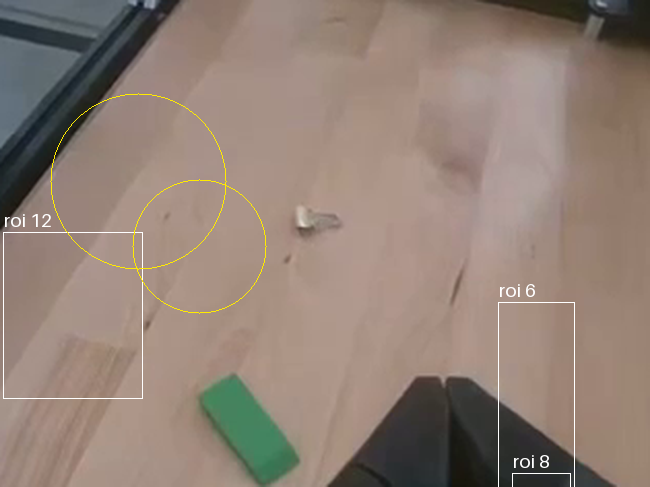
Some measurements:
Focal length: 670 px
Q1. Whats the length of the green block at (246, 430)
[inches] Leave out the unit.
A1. 2.0

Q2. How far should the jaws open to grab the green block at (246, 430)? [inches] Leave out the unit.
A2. 0.8

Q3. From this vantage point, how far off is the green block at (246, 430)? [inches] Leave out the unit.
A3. 11.1

